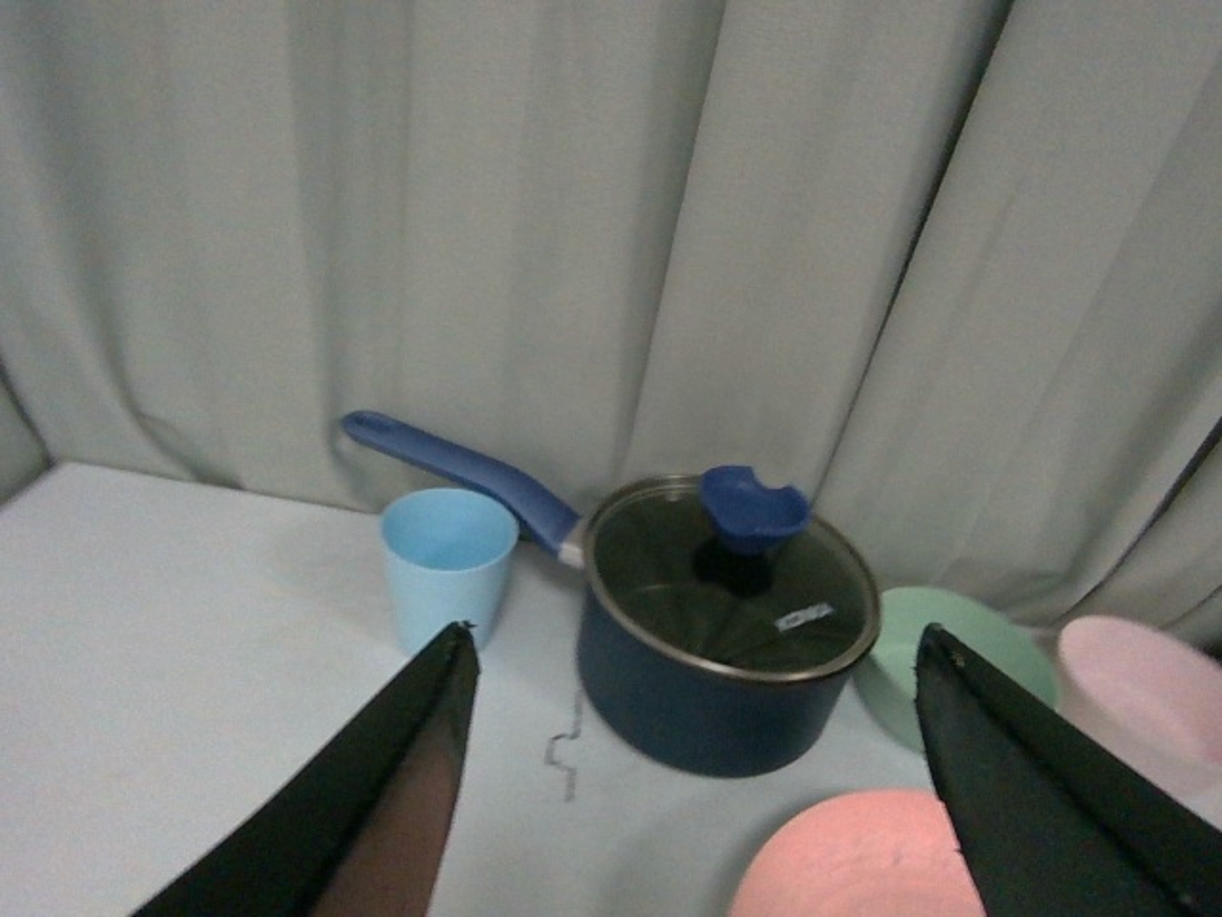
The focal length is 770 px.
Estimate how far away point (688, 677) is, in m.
0.363
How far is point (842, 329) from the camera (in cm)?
42.2
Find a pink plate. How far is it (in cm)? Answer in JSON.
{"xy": [863, 854], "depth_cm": 36.4}
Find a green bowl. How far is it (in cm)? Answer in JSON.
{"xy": [884, 677], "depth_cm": 44.1}
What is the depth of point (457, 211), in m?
0.397
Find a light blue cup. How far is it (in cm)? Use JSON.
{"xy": [447, 535], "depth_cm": 46.0}
